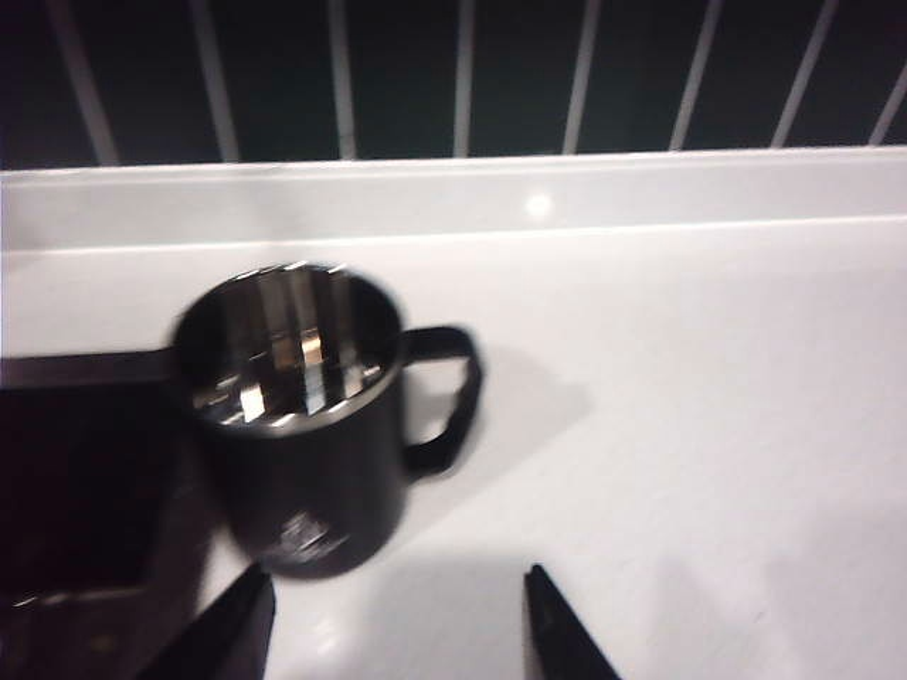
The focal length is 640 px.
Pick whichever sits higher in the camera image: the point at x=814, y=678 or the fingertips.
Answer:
In the camera image, the fingertips appear higher than the point at x=814, y=678.
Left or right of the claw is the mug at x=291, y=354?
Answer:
Hmm, left.
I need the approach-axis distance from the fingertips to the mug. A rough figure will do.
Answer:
17 centimetres more.
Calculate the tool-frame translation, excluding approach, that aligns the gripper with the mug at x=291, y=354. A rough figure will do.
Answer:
Shift 7 centimetres to the left and 7 centimetres down.
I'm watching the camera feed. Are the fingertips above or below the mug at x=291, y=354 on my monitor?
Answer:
In the picture, the fingertips are below the mug at x=291, y=354.
